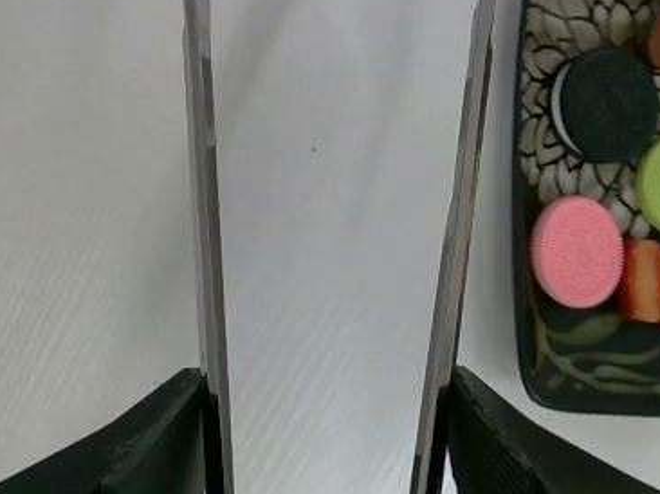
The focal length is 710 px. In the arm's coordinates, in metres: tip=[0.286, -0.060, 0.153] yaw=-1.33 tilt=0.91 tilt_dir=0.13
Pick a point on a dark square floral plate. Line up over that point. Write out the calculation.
Dark square floral plate: at (567, 357)
Going straight down, the gripper lands at: (276, 352)
Offset right in the image ≈ 0.113 m
Offset up in the image ≈ -0.002 m
Image right, in the arm's axes = (cos(yaw), sin(yaw)) = (cos(-1.33), sin(-1.33)) = (0.238, -0.971)
Image up, in the arm's axes = (-sin(yaw), cos(yaw)) = (0.971, 0.238)
Move = offset right * image right + offset up * image up = 0.113 * (0.238, -0.971) + (-0.002) * (0.971, 0.238) = (0.025, -0.110) m
Goal = tip + move = (0.286, -0.060) + (0.025, -0.110) = (0.311, -0.170) m
Length of the move = sqrt(0.025^2 + (-0.110)^2) = 0.113 m
Already lined up (within 0.02 m)? 0.113 >= 0.02, so no
